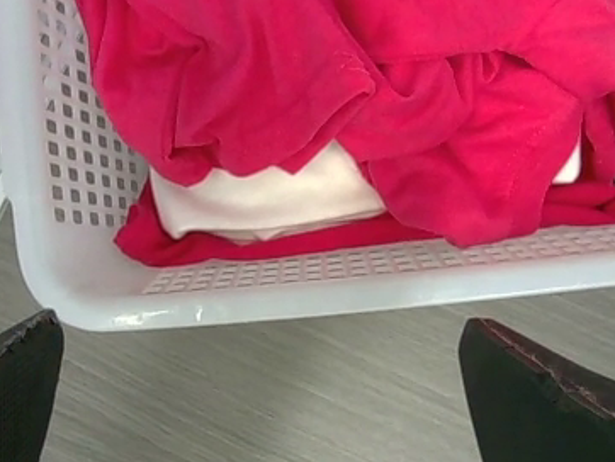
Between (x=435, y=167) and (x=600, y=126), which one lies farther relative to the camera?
(x=600, y=126)

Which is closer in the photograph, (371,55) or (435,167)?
(371,55)

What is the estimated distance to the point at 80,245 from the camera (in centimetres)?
30.8

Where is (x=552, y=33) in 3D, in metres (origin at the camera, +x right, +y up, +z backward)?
(0.104, 0.084, -0.289)

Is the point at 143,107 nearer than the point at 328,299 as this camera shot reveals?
No

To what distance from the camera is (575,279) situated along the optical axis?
0.906ft

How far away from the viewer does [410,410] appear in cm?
37.7

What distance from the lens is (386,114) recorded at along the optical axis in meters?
0.286

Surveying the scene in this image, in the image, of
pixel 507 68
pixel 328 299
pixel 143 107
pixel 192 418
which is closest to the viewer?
pixel 328 299

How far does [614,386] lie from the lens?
104mm

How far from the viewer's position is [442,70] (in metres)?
0.287

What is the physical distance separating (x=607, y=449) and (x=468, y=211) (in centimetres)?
23.1

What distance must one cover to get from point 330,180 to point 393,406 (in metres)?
0.137

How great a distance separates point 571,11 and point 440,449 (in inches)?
9.29

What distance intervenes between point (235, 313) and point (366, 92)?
4.21 inches

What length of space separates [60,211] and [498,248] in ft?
0.666

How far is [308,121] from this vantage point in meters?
0.292

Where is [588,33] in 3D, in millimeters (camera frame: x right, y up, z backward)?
(121, 85, -293)

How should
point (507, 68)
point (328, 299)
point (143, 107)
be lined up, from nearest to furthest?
point (328, 299) < point (507, 68) < point (143, 107)

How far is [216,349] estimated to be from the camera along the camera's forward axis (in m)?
0.384

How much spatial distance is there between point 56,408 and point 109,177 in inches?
5.71

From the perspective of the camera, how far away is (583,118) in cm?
33.8

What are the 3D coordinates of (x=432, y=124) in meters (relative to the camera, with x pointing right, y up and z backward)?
(0.054, 0.046, -0.294)
